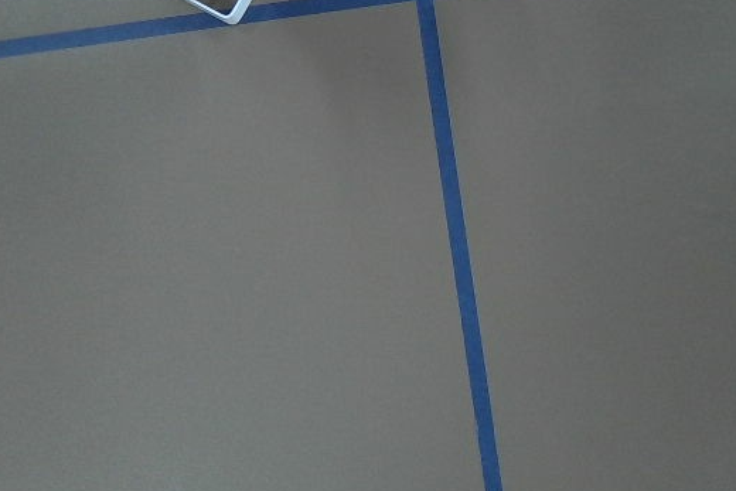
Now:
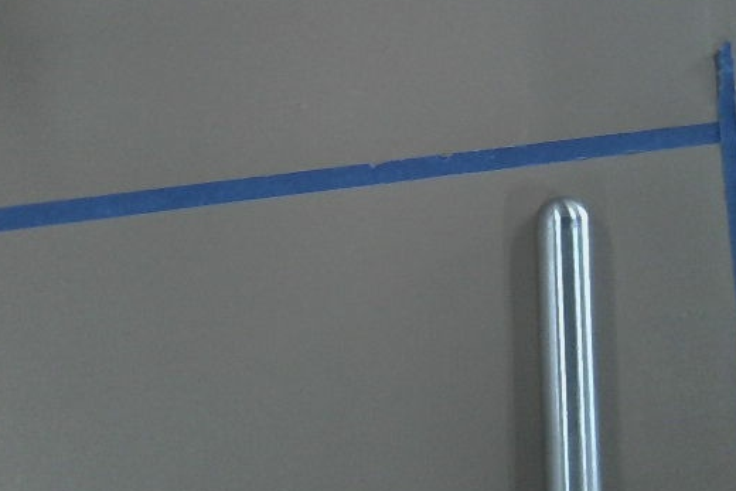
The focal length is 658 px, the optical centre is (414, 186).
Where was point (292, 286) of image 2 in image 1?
out of view
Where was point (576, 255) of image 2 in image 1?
out of view
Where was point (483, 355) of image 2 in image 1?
out of view
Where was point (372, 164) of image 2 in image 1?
out of view
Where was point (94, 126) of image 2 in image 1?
out of view
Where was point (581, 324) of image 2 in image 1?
out of view
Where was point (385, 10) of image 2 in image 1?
out of view
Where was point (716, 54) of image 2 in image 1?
out of view
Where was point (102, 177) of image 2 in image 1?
out of view
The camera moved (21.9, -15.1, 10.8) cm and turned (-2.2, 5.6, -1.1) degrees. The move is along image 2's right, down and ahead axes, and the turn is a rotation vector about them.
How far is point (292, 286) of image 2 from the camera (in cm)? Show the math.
Same point in image 1: out of view, so can't triangulate
Depth by eye ≈ 28.8 cm
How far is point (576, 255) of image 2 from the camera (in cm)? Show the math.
Same point in image 1: out of view, so can't triangulate
Depth by eye ≈ 29.5 cm
